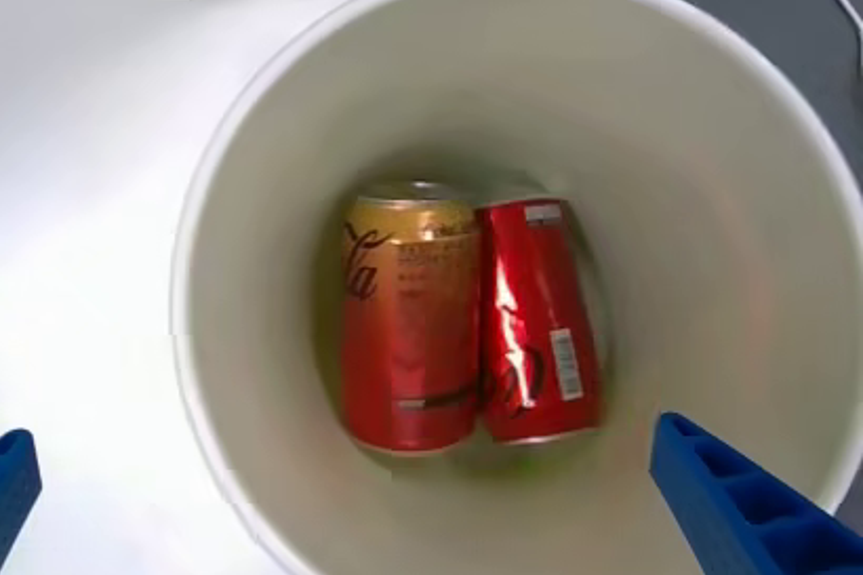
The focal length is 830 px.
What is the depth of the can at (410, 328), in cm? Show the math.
Actual span ≈ 12.3 cm
Endpoints: (410, 182), (410, 453)
Span in pixels = 453 - 182 = 271 px
Distance from the camera = focal length * actual span / span in pixels = 830 * 12.3 / 271 = 37.7 cm
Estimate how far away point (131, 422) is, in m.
0.476
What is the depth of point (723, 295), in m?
0.326
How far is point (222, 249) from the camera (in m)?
0.278
